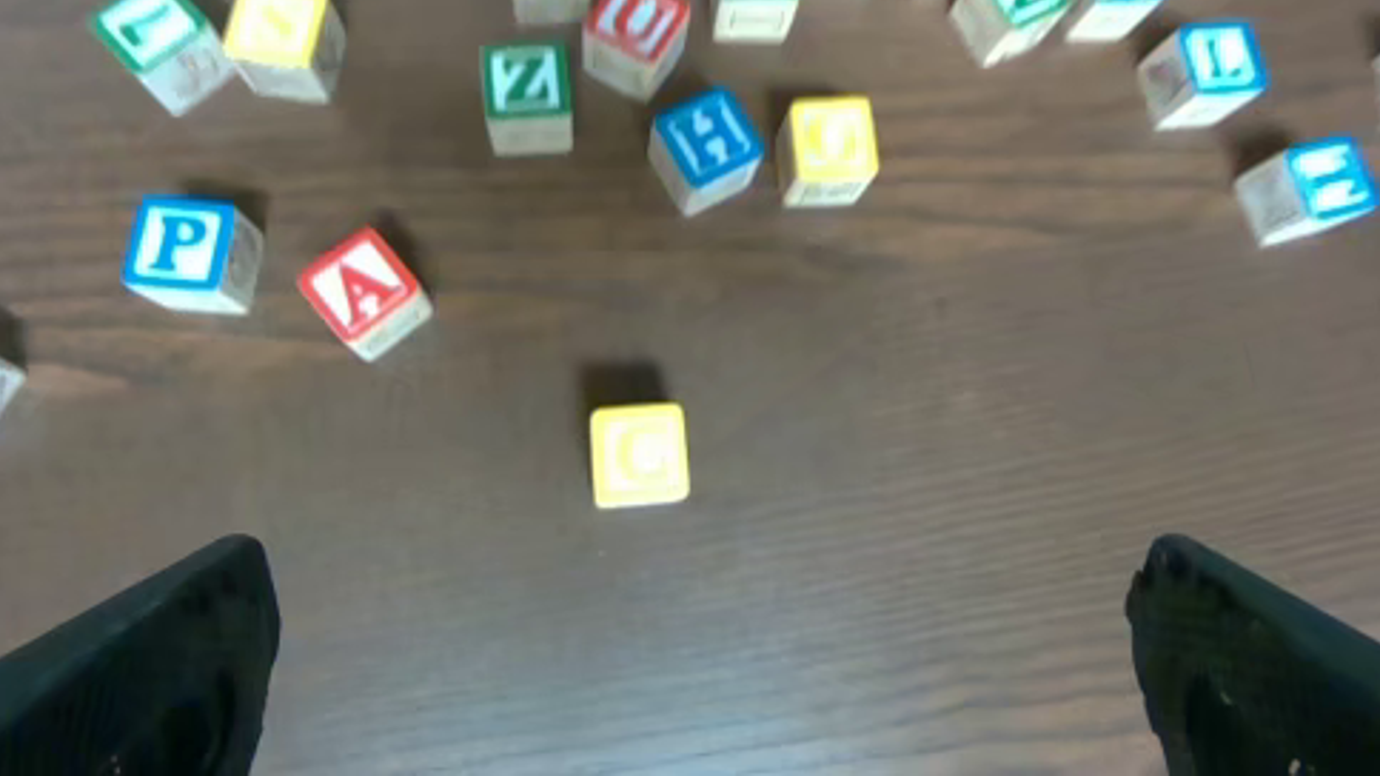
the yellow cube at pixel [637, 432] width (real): 2.9cm.
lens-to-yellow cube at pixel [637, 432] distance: 29.5cm.
